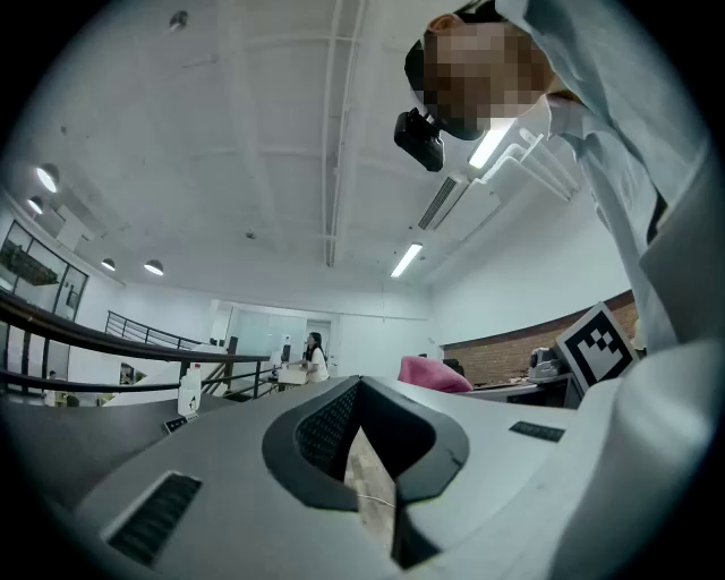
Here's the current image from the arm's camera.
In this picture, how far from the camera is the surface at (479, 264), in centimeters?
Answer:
The camera is 302.5 cm from the surface at (479, 264).
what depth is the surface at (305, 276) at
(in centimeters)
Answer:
Its depth is about 407.2 cm.
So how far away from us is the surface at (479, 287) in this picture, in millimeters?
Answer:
2981 mm or so.
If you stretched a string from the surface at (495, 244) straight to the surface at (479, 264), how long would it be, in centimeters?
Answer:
That's roughly 51.9 cm.
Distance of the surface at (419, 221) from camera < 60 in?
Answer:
Nope.
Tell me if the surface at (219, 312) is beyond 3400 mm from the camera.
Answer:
Yep.
